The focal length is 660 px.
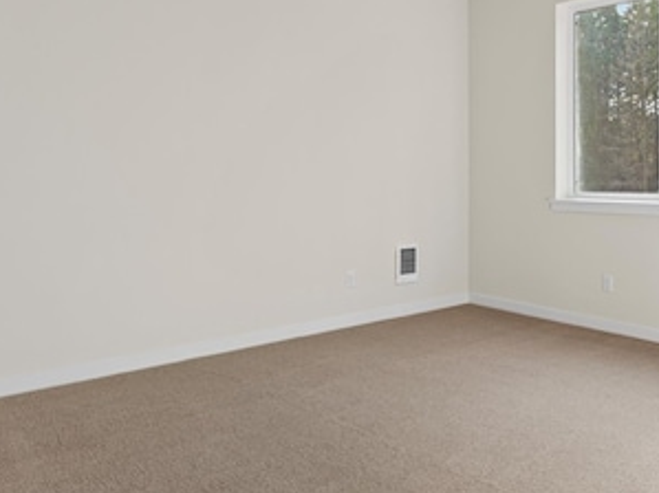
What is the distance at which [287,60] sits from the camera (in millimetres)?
4316

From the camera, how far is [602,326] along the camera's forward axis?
4.39m

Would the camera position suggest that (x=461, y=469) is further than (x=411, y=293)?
No

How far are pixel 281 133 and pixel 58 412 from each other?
2023 mm

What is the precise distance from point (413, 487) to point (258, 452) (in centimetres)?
67

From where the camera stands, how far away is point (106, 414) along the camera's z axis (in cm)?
324

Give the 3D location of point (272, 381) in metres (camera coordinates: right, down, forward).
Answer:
(-0.27, 0.69, 3.61)

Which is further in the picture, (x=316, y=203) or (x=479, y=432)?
(x=316, y=203)

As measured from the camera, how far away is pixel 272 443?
2816 mm

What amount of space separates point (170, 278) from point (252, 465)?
65.2 inches

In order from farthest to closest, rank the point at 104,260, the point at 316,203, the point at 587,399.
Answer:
the point at 316,203
the point at 104,260
the point at 587,399

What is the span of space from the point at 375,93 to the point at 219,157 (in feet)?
4.35

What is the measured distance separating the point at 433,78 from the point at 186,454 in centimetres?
344

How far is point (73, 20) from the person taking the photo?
3558mm

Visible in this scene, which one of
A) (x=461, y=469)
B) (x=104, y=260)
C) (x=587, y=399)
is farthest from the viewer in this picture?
(x=104, y=260)

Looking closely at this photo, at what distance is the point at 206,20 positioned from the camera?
156 inches

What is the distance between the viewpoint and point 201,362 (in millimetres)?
4049

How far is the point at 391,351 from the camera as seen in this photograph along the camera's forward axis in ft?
13.5

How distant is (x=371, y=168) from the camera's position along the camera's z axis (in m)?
4.80

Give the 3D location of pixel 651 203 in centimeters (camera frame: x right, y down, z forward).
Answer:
(212, -28, 406)

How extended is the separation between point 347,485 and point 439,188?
3.19 m

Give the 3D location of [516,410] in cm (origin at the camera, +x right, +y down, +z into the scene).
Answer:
(87, 75, 302)

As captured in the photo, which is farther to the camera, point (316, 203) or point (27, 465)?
point (316, 203)
